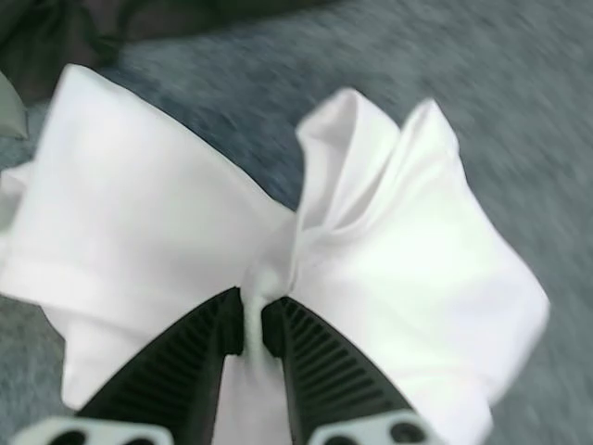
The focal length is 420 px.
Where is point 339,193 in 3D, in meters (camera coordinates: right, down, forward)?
(0.019, -0.010, 0.162)

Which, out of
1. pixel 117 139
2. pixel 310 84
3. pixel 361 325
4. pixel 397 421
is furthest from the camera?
pixel 310 84

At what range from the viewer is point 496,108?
0.215 metres

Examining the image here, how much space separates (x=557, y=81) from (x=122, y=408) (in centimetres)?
23.6

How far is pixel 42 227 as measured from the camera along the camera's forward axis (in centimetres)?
18.4

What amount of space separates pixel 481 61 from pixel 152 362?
0.707ft

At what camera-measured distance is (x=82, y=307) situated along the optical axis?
0.175 metres

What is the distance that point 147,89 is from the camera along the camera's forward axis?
238mm

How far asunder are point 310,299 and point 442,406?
6.0 centimetres

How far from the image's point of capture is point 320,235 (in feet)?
0.527

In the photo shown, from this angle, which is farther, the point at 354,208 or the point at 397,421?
the point at 354,208

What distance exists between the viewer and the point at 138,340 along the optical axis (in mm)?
172

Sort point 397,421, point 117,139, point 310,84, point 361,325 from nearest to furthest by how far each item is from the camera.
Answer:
point 397,421 < point 361,325 < point 117,139 < point 310,84

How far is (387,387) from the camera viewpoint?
0.282ft

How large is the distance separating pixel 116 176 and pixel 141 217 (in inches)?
0.88

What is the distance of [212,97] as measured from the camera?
23.6cm

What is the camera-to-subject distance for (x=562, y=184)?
0.671 feet

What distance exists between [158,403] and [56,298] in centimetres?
11.7

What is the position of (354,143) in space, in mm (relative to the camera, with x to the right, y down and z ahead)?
(25, -30, 166)

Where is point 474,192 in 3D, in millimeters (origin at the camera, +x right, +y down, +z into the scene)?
(93, -13, 212)

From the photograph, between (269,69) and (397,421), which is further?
(269,69)

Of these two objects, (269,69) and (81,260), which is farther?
(269,69)

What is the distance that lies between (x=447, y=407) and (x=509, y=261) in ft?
0.209
